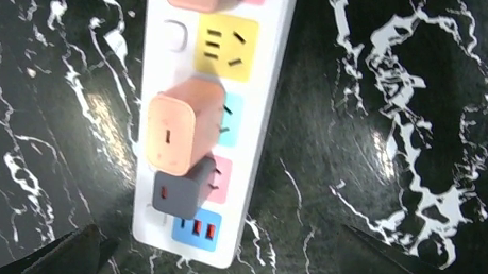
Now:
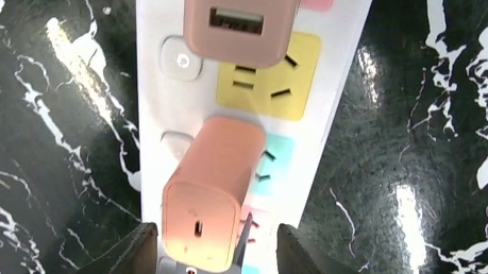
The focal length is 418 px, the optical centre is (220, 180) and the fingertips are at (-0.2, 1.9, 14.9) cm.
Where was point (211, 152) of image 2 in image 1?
[183, 90]
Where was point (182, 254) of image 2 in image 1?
[156, 160]
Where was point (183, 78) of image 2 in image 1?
[173, 49]
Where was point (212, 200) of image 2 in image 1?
[177, 110]
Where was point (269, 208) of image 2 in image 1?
[228, 156]
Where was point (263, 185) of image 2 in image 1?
[223, 136]
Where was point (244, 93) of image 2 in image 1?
[211, 62]
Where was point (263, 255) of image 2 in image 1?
[224, 202]
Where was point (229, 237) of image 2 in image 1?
[188, 143]
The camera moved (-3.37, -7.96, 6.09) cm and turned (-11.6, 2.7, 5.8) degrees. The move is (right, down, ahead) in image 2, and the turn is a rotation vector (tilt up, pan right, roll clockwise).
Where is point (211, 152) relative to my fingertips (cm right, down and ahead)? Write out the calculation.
Same point in image 1: (183, 90)
Lens distortion: small
Without the rotation = (183, 90) rotated by (11.6, -2.7, -5.8) degrees = (146, 1)
Disparity in y = 1 - 152 = -151 px
Pixels from centre = 1 - 180 = -179 px
Depth = (focal length × move down - pixels from centre × move ahead) / disparity = (418 × (-7.96) - (-179) × 6.09) / (-151) = (-3327.28 - (-1090.11)) / (-151) = -2237.17 / (-151) = 14.8 cm
Right of the camera = (x - centre x) × depth / focal length = (211 - 220) × 14.8 / 418 = -0.3 cm
Down from the camera = (y - centre y) × depth / focal length = (152 - 180) × 14.8 / 418 = -1.0 cm
Offset = (right, down, depth) - fingertips = (-0.3, -1.0, 14.8) - (-0.2, 1.9, 14.9) = (-0.1, -2.9, -0.1) cm
If I closed now, would that point be between the fingertips? no
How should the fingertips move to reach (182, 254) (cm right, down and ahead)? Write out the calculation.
Same point in image 1: (156, 160)
Lens distortion: small
Without the rotation = (156, 160) rotated by (11.6, -2.7, -5.8) degrees = (127, 81)
Disparity in y = 81 - 254 = -173 px
Pixels from centre = 81 - 180 = -99 px
Depth = (focal length × move down - pixels from centre × move ahead) / disparity = (418 × (-7.96) - (-99) × 6.09) / (-173) = (-3327.28 - (-602.91)) / (-173) = -2724.37 / (-173) = 15.7 cm
Right of the camera = (x - centre x) × depth / focal length = (182 - 220) × 15.7 / 418 = -1.4 cm
Down from the camera = (y - centre y) × depth / focal length = (254 - 180) × 15.7 / 418 = 2.8 cm
Offset = (right, down, depth) - fingertips = (-1.4, 2.8, 15.7) - (-0.2, 1.9, 14.9) = (-1.2, 0.9, 0.8) cm
If I closed now, would that point be between the fingertips? maybe
